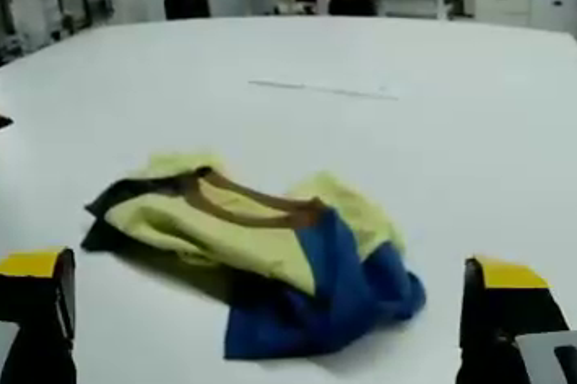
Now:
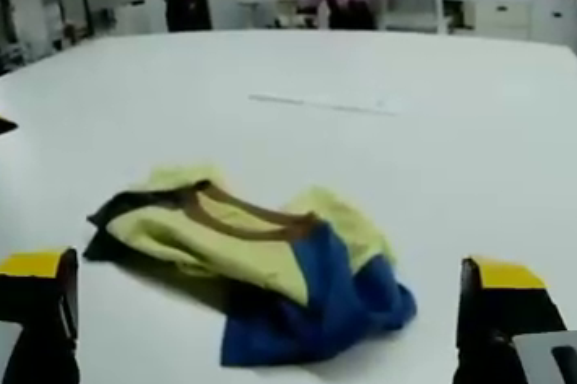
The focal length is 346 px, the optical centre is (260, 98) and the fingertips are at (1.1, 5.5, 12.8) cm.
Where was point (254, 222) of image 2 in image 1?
[256, 208]
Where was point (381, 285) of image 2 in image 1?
[390, 273]
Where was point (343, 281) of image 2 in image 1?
[351, 269]
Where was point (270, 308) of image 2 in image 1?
[276, 297]
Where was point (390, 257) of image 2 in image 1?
[399, 244]
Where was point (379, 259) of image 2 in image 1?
[387, 246]
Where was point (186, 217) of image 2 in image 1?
[186, 204]
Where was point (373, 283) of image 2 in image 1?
[381, 271]
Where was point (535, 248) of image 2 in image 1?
[542, 235]
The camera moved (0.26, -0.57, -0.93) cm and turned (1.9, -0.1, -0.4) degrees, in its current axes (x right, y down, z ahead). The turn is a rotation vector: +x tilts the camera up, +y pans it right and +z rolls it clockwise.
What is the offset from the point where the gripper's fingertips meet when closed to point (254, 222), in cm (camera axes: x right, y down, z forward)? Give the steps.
Match in image 1: (256, 208)
Lens distortion: small
Without the rotation = (256, 208) rotated by (-1.9, 0.1, 0.4) degrees = (256, 221)
Disparity in x = 256 - 254 = 2 px, too small to triangulate
Depth by eye: about 28.8 cm
Right of the camera: about -0.5 cm
Down from the camera: about 10.8 cm
Offset = (right, down, depth) - fingertips = (-0.5, 10.8, 28.8) - (1.1, 5.5, 12.8) = (-1.6, 5.3, 16.0) cm
If I closed now, would that point be between the fingertips? no
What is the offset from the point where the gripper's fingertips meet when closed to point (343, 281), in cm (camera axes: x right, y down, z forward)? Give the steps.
Match in image 1: (351, 269)
Lens distortion: too large to triangulate
Depth by eye: about 20.4 cm
Right of the camera: about 5.6 cm
Down from the camera: about 12.3 cm
Offset = (right, down, depth) - fingertips = (5.6, 12.3, 20.4) - (1.1, 5.5, 12.8) = (4.5, 6.8, 7.6) cm
If I closed now, would that point be between the fingertips? no
